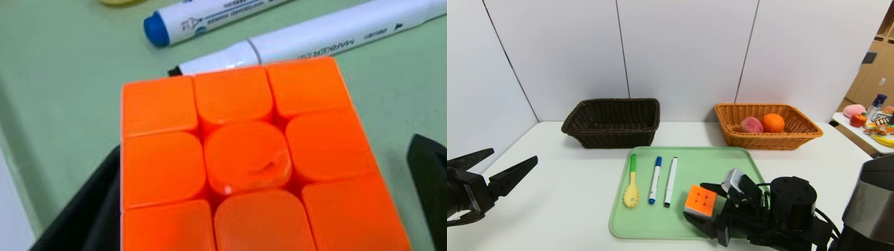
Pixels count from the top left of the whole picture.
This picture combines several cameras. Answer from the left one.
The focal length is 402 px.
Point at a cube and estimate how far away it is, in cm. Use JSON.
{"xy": [244, 187], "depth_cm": 8.3}
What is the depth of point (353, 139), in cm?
8.9
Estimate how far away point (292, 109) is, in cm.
9.4
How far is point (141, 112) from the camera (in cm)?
9.4
